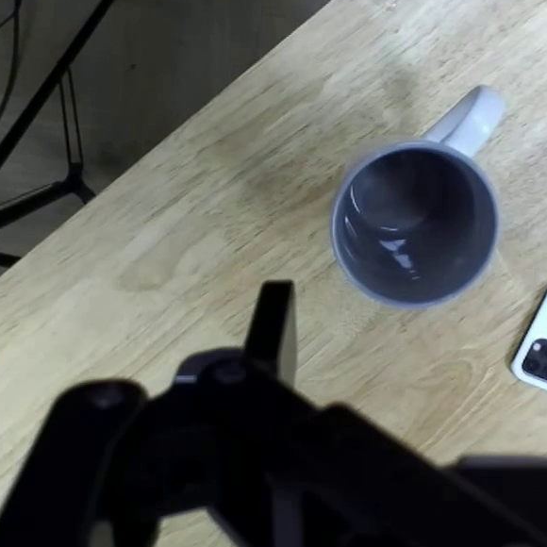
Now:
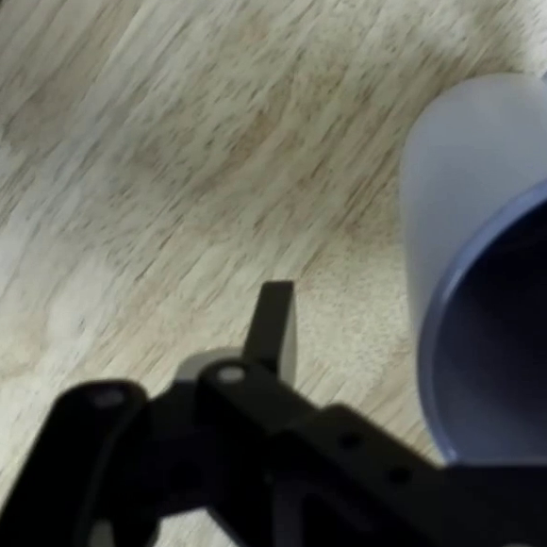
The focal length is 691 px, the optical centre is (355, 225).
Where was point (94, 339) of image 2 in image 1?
[200, 279]
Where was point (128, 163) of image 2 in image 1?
[254, 186]
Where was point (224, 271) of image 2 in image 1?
[285, 257]
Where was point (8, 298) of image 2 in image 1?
[161, 243]
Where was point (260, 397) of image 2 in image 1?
on the gripper
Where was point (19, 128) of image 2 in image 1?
[204, 154]
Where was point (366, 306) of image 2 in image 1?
[356, 295]
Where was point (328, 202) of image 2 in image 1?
hidden
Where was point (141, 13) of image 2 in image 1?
[287, 115]
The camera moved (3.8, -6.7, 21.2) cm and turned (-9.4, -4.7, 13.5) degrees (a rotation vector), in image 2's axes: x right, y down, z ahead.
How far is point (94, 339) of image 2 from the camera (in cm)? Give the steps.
Match in image 1: (200, 279)
Lens distortion: small
Corrected for the turn = (200, 279) rotated by (9.4, 4.7, -13.5) degrees = (262, 194)
Parallax in x = 262 - 94 = 168 px
Pixels from centre = 262 - 355 = -93 px
Depth = (focal length × move right - pixels from centre × move ahead) / parallax = (691 × 3.8 - (-93) × 21.2) / 168 = (2625.8 - (-1971.6)) / 168 = 4597.4 / 168 = 27.4 cm
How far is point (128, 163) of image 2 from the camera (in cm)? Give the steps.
Match in image 1: (254, 186)
Lens distortion: small
Corrected for the turn = (254, 186) rotated by (9.4, 4.7, -13.5) degrees = (290, 91)
Parallax in x = 290 - 128 = 162 px
Pixels from centre = 290 - 355 = -65 px
Depth = (focal length × move right - pixels from centre × move ahead) / parallax = (691 × 3.8 - (-65) × 21.2) / 162 = (2625.8 - (-1378)) / 162 = 4003.8 / 162 = 24.7 cm
